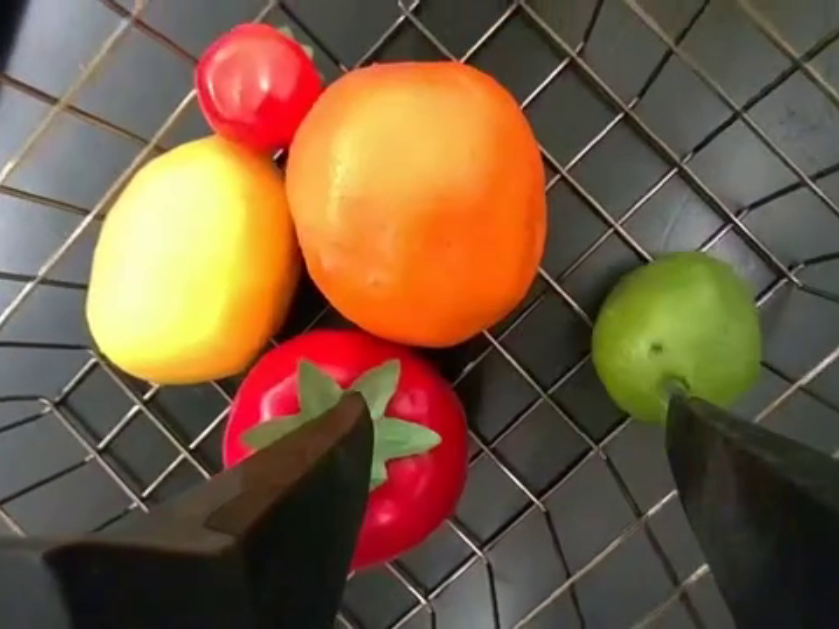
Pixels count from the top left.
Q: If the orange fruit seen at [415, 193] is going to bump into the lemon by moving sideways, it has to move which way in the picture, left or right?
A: left
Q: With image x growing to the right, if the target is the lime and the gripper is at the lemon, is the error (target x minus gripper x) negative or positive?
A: positive
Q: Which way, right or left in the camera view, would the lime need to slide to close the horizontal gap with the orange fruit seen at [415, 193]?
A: left
